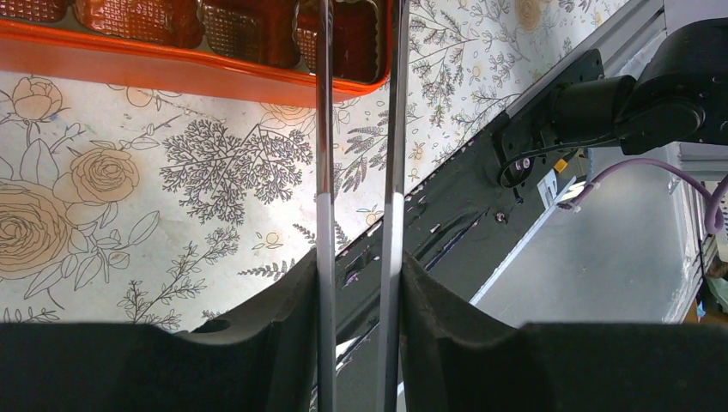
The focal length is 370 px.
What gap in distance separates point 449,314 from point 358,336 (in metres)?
0.196

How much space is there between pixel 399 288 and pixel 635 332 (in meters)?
0.090

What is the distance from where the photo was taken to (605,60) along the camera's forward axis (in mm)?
437

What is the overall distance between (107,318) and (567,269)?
437 mm

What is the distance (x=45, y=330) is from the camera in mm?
34

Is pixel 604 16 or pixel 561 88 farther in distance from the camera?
pixel 604 16

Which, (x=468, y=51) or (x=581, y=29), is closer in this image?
(x=468, y=51)

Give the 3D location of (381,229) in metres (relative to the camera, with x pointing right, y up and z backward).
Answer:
(0.011, -0.014, -0.271)

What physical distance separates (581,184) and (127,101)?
1.450 ft

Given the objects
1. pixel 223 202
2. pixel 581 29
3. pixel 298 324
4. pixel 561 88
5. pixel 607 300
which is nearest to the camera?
pixel 298 324

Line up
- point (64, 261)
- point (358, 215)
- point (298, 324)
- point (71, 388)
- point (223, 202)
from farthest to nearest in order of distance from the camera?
1. point (358, 215)
2. point (223, 202)
3. point (64, 261)
4. point (298, 324)
5. point (71, 388)

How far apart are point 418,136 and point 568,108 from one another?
0.163m

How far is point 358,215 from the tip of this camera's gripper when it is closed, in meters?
0.111

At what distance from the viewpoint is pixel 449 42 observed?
0.294 meters

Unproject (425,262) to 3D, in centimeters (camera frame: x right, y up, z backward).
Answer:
(4.8, -4.2, -29.7)

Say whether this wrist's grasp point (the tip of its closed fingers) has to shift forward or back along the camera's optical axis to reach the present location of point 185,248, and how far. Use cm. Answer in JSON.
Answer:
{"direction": "forward", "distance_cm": 4.9}

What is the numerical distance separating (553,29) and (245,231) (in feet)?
1.194

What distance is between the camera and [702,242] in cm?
71.5

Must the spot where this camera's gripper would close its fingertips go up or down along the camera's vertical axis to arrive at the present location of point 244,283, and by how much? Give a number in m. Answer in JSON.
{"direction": "down", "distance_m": 0.025}

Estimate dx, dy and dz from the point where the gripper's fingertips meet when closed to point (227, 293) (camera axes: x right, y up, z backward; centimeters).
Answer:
(-7.8, -3.0, -6.4)

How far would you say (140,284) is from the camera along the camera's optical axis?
0.188 m

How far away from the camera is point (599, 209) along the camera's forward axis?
0.458 metres

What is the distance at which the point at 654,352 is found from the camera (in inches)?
1.28

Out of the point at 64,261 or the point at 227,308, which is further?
the point at 227,308

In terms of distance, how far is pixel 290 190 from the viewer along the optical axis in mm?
230

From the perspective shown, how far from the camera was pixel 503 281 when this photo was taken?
358mm

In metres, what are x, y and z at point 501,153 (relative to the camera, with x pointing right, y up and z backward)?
(0.122, 0.051, -0.331)
